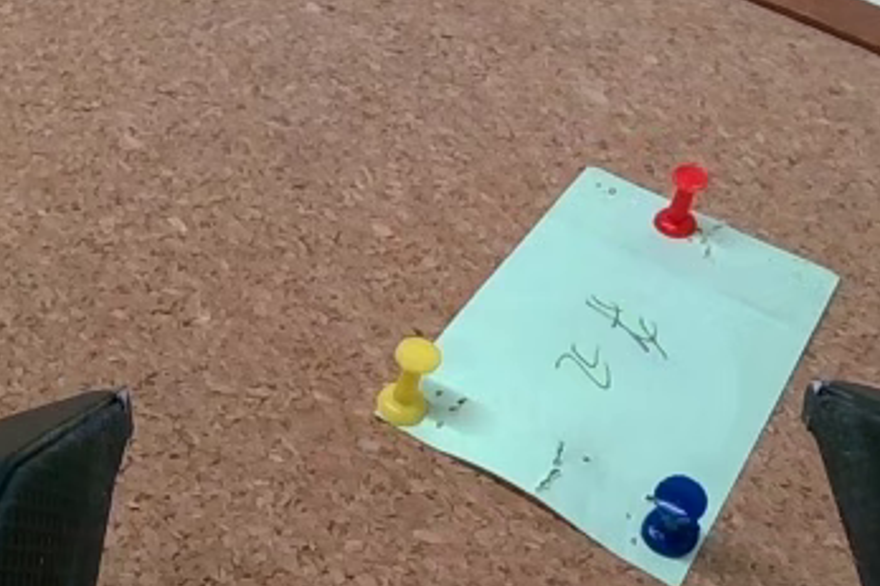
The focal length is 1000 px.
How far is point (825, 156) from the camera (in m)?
0.200
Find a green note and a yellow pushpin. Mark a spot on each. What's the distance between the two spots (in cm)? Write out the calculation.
Green note: pixel (622, 356), depth ≈ 16.1 cm
Yellow pushpin: pixel (401, 404), depth ≈ 14.9 cm
Gap across the image ≈ 3.6 cm
Depth gap = 16.1 − 14.9 = 1.2 cm
Total distance = √(gap across the image² + depth gap²) = √(3.6² + 1.2²) = 3.8 cm
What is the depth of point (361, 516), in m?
0.138
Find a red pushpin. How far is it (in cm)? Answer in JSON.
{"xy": [673, 221], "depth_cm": 18.2}
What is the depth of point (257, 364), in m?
0.155
